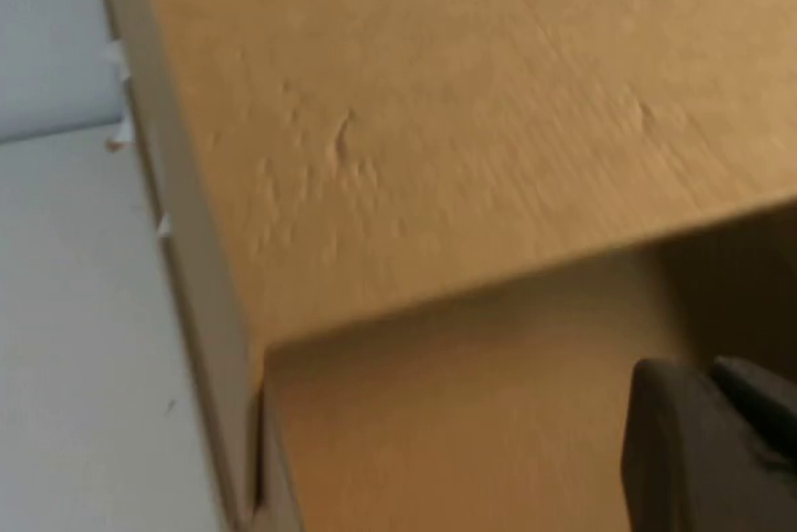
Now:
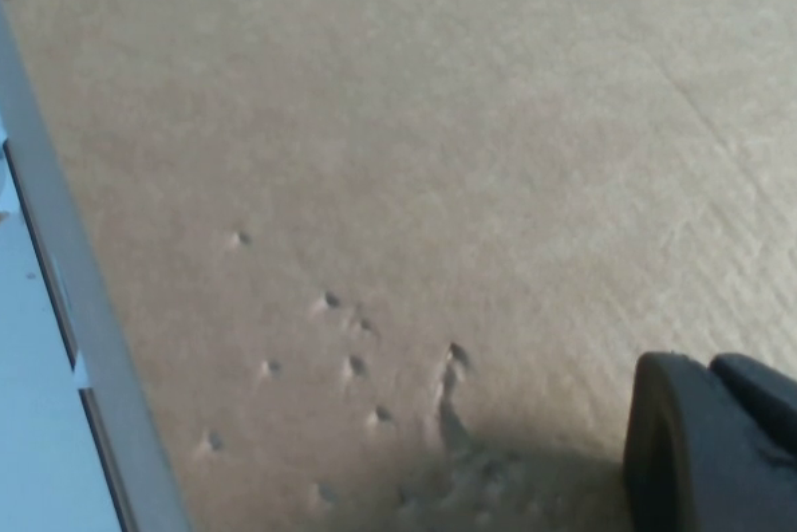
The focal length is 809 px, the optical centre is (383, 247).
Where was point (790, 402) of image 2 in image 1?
on the gripper
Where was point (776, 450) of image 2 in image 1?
on the gripper
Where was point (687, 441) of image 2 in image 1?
on the gripper
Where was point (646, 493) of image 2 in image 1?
on the gripper
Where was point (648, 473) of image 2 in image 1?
on the gripper
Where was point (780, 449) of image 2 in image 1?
on the gripper
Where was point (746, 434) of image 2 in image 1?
on the gripper
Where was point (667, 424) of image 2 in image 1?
on the gripper
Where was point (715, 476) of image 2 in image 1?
on the gripper
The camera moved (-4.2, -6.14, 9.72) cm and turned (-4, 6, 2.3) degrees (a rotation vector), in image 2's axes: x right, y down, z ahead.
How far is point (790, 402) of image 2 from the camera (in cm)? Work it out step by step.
Same point in image 1: it moves with the camera, so can't triangulate
Depth ≈ 9.9 cm
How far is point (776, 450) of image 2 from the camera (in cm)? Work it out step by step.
Same point in image 1: it moves with the camera, so can't triangulate
Depth ≈ 9.1 cm
